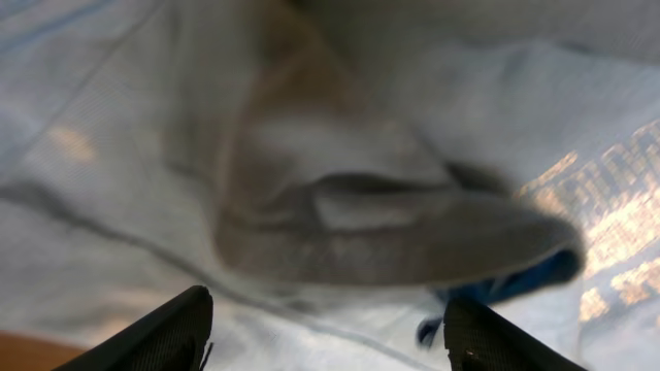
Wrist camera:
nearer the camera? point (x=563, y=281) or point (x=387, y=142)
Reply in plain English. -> From the camera's viewpoint, the closer of point (x=563, y=281) and point (x=387, y=142) is point (x=387, y=142).
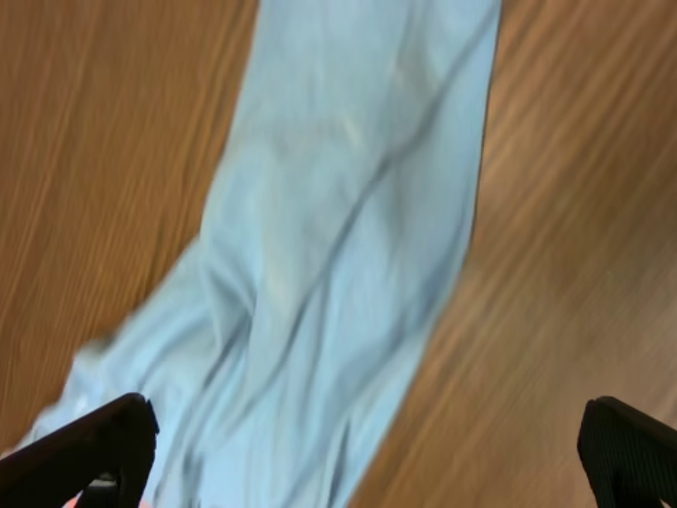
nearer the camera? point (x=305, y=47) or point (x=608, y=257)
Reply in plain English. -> From the camera's viewpoint, the closer of point (x=305, y=47) and point (x=608, y=257) is point (x=608, y=257).
